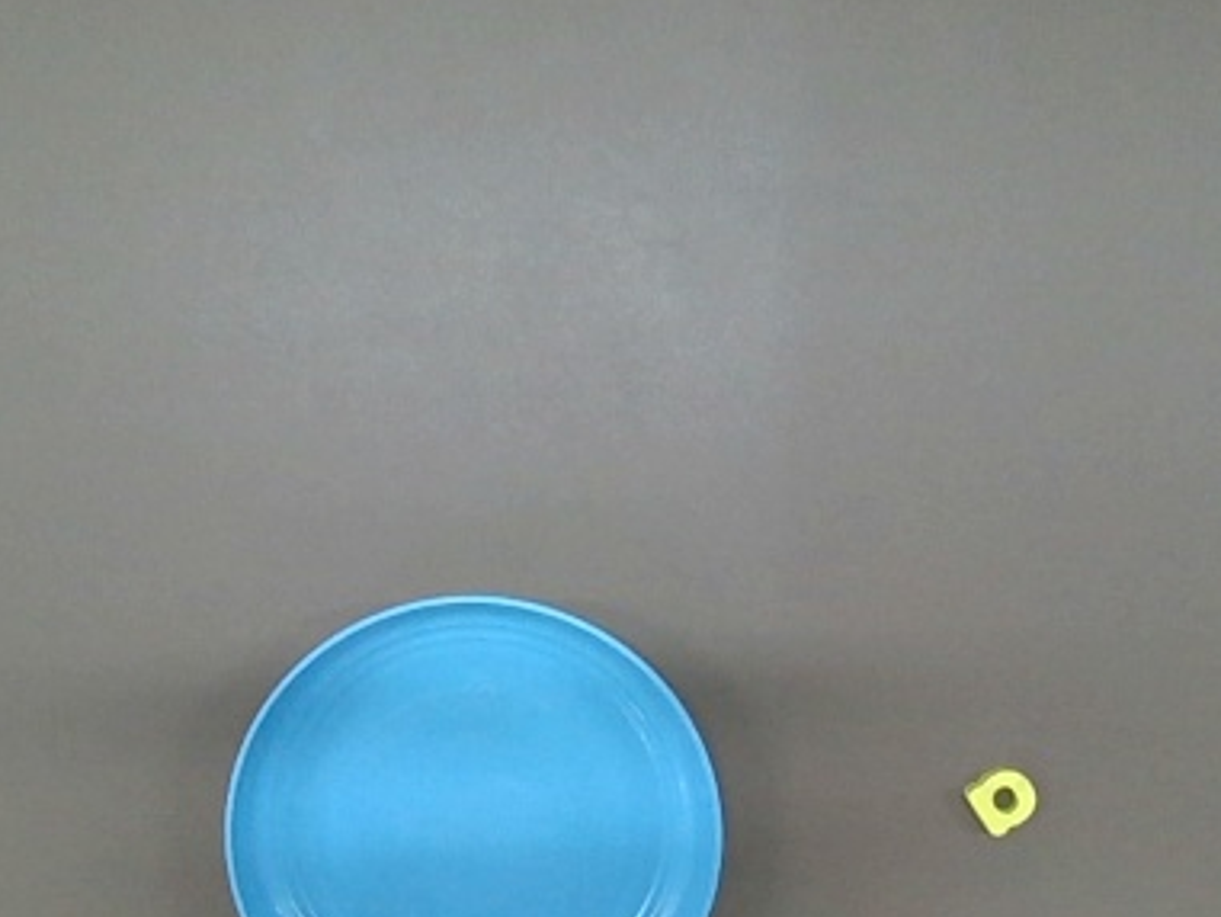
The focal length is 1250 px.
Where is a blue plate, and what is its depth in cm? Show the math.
Position in the image: (479, 819)
Edges: (225, 835), (719, 835)
Apparent size = 719 - 225 = 494 px
Actual size ≈ 19.8 cm
Depth = focal length · actual size / apparent size = 1250 · 19.8 / 494 = 50.1 cm
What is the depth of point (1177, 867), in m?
0.53
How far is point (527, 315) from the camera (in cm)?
49.1
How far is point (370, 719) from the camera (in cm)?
51.0
